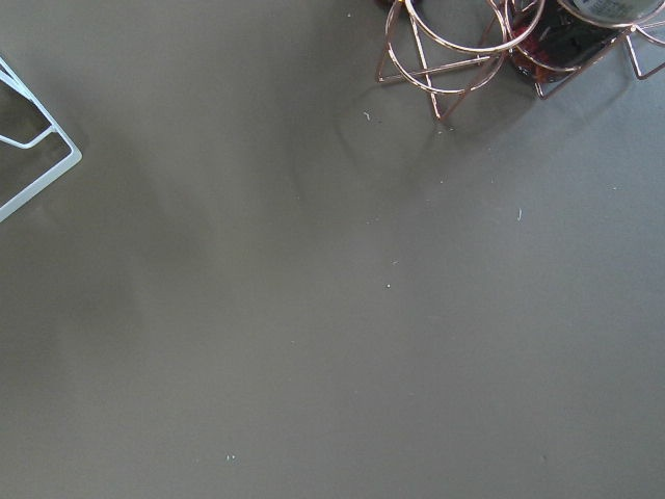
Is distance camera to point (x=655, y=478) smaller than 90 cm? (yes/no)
Yes.
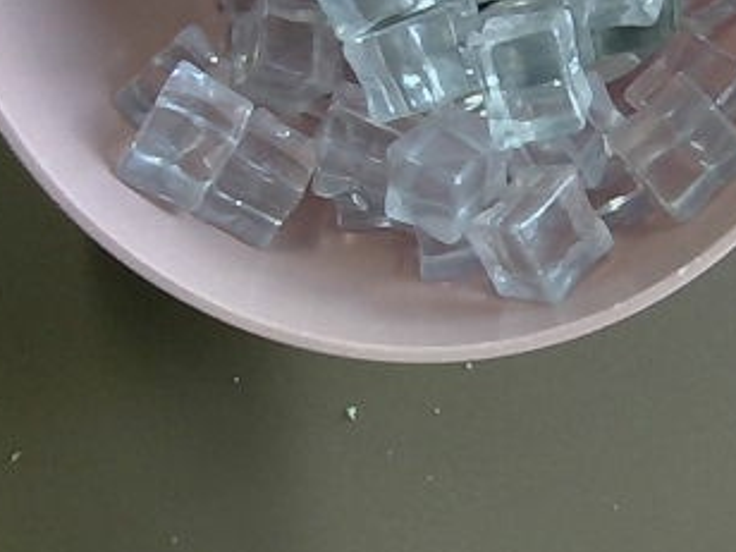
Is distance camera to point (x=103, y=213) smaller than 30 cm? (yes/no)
Yes.
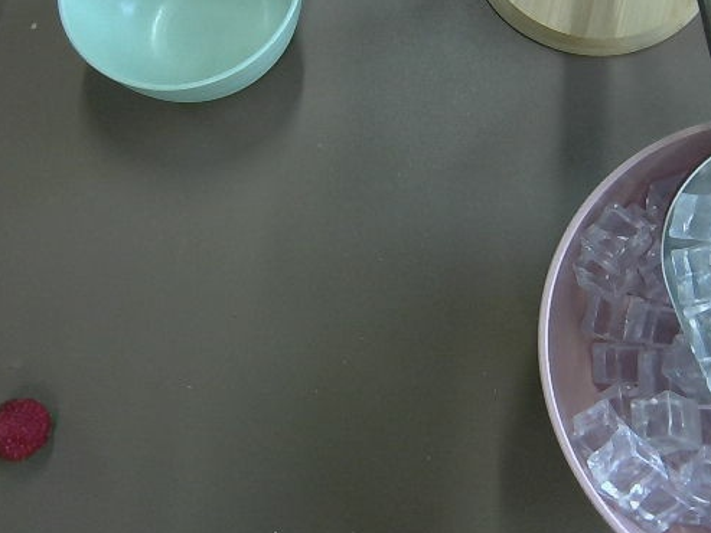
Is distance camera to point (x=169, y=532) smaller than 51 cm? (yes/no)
Yes.
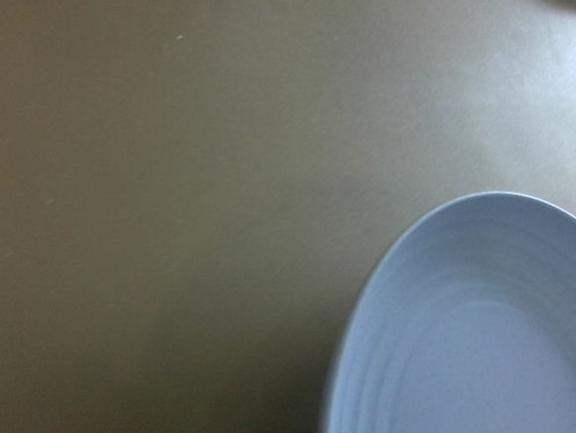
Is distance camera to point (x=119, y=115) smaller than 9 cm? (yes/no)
No.
